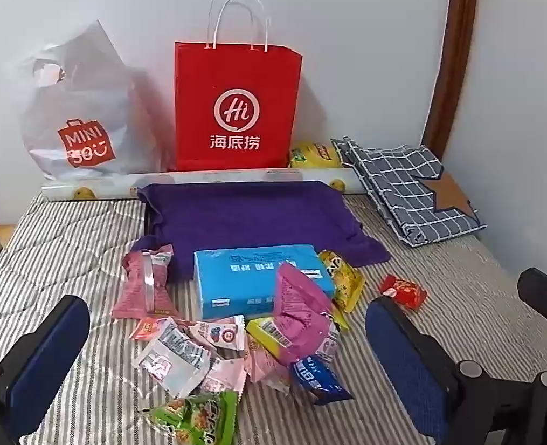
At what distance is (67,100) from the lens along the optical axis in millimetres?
429

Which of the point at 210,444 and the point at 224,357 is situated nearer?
the point at 210,444

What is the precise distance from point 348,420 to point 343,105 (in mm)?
673

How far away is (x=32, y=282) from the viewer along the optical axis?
1.189 ft

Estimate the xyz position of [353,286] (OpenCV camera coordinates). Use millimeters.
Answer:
(110, 86, 436)

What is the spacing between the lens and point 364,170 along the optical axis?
2.178 ft

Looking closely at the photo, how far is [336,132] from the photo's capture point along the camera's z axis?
0.794 metres

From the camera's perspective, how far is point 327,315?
348 millimetres

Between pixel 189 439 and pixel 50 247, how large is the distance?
0.366 m

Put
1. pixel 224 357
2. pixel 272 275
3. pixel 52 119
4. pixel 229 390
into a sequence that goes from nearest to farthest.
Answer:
pixel 229 390 < pixel 224 357 < pixel 272 275 < pixel 52 119

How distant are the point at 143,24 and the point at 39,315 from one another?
1.799 feet

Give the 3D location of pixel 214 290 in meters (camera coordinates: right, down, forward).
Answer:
(-0.061, 0.073, 0.345)

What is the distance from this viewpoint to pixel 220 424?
257mm

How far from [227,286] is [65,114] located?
0.397m

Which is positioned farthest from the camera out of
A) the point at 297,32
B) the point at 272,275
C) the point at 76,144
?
the point at 297,32

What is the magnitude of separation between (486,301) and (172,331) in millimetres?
481

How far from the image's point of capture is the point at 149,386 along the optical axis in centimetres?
28.8

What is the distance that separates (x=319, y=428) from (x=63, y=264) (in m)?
0.396

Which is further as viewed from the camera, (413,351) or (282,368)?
(282,368)

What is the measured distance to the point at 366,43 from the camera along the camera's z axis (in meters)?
0.670

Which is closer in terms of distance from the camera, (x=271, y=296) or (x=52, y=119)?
(x=271, y=296)

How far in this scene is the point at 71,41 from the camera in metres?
0.364

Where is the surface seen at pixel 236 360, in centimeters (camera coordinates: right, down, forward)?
(-3.4, 13.7, 30.9)
